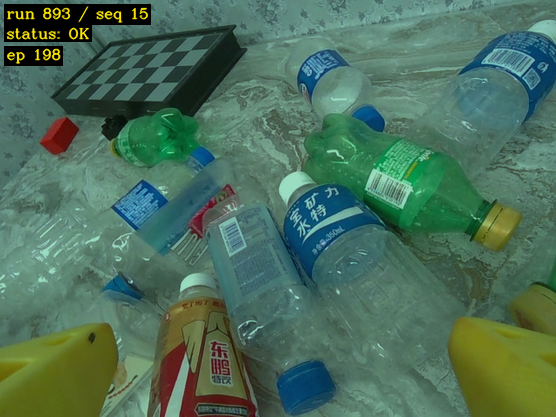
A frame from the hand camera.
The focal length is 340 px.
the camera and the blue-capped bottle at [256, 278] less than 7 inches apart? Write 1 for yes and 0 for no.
0
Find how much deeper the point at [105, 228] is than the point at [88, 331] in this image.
That's about 9.6 inches.
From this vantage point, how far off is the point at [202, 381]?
Somewhere near 7.4 inches.
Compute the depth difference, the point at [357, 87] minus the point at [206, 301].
Around 3.0 inches deeper.
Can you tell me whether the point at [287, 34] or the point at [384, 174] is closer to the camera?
The point at [384, 174] is in front.
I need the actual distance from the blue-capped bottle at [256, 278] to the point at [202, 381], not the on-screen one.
Best guess: 2.7 inches.
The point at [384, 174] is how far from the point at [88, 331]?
Straight line: 7.9 inches.
